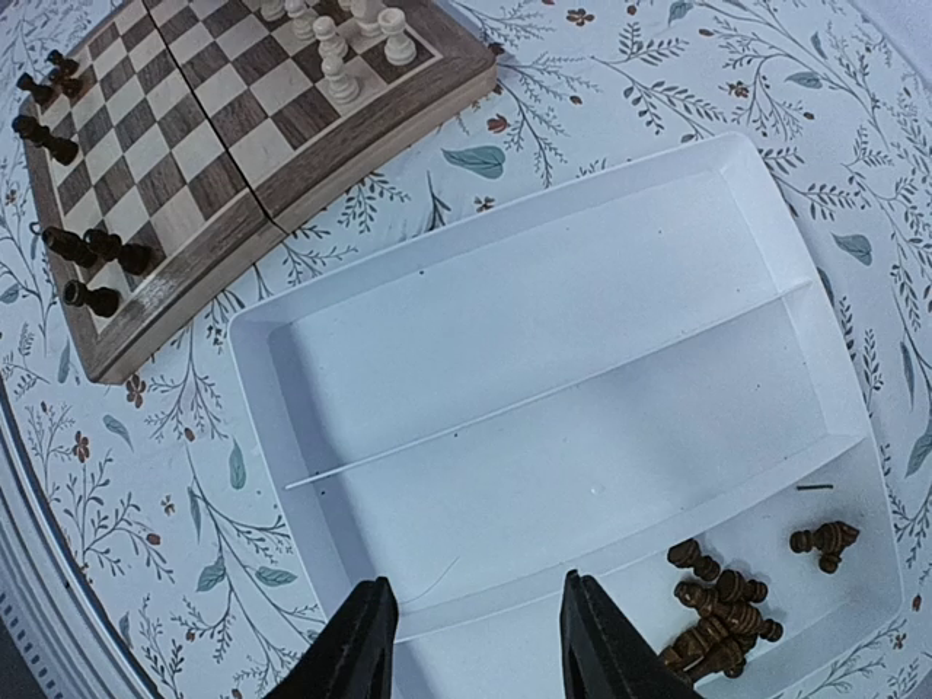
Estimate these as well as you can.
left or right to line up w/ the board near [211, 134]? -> Left
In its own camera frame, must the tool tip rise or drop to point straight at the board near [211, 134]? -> Up
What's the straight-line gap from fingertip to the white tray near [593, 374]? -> 0.147 m
